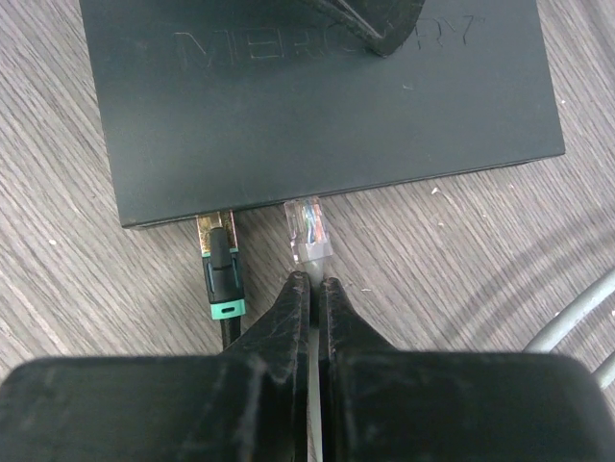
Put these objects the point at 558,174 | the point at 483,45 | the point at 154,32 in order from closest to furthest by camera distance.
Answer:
the point at 154,32 → the point at 483,45 → the point at 558,174

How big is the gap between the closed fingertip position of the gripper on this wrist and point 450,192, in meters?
0.07

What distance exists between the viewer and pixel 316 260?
0.452 ft

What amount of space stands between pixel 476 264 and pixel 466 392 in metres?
0.15

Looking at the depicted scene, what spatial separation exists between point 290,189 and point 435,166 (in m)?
0.05

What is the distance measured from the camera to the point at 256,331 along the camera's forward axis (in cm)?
9.4

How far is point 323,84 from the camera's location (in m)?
0.14

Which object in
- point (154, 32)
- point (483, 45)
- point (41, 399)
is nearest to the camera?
point (41, 399)

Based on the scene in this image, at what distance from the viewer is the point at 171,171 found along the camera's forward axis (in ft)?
0.44

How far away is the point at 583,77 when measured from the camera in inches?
7.35

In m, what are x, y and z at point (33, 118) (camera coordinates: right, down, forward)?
(-0.091, -0.037, 0.141)

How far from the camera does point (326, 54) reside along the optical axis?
13.7cm

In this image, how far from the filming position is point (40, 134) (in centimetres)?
14.1

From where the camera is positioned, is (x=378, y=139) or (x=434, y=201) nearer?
(x=378, y=139)

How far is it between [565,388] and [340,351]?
0.05 m

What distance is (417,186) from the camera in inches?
6.57

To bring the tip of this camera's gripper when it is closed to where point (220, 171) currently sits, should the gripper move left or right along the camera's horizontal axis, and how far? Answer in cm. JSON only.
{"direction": "left", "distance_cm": 3.1}

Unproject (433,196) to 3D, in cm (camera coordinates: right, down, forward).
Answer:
(5.2, -1.4, 16.8)

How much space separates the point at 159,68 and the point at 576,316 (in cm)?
16.1

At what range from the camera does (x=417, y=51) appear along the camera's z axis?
0.14 meters

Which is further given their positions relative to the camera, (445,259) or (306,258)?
(445,259)

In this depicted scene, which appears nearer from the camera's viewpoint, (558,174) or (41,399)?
(41,399)

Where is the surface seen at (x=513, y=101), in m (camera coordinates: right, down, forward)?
(0.076, -0.048, 0.150)

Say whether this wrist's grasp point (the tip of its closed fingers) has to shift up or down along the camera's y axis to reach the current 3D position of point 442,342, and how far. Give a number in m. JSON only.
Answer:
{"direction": "down", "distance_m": 0.025}

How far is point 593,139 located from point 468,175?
0.226 ft

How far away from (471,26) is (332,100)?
0.06 m

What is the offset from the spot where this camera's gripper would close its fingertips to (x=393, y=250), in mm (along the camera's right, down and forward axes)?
(31, -12, 14)
